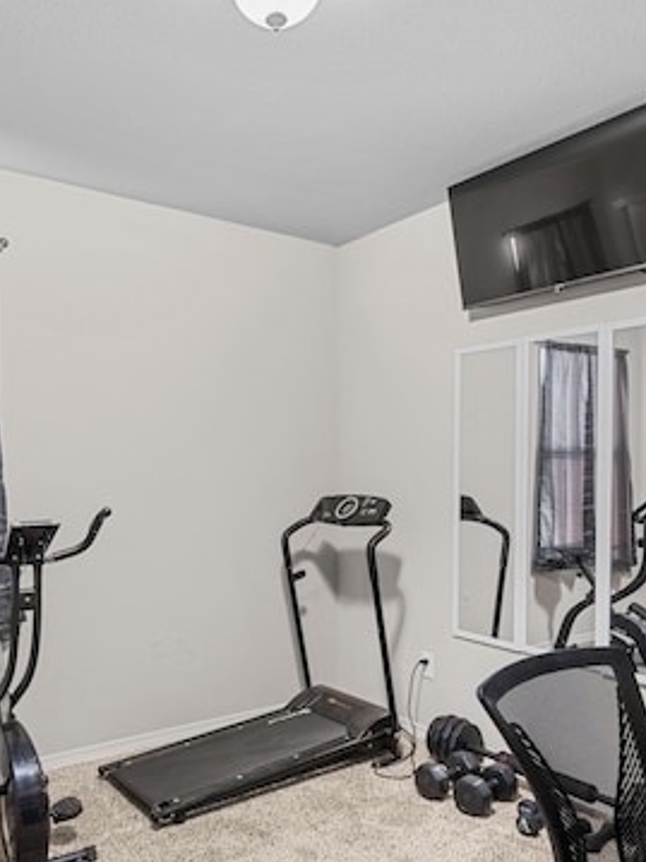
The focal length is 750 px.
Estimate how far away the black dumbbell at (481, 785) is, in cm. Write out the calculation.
Edges: (455, 803), (517, 775)
Physical size ~ 27.1 cm
Size in the image = sqrt((517 - 455)**2 + (803 - 775)**2) = 68 px
Depth = focal length * physical size / size in the image = 750 * 27.1 / 68 = 298.9 cm
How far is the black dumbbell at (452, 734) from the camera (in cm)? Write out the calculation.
Edges: (425, 738), (483, 738)
Physical size ~ 26.0 cm
Size in the image = 483 - 425 = 58 px
Depth = focal length * physical size / size in the image = 750 * 26.0 / 58 = 336.2 cm
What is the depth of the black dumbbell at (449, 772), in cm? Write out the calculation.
Edges: (414, 784), (481, 768)
Physical size ~ 28.4 cm
Size in the image = sqrt((481 - 414)**2 + (784 - 768)**2) = 69 px
Depth = focal length * physical size / size in the image = 750 * 28.4 / 69 = 308.7 cm
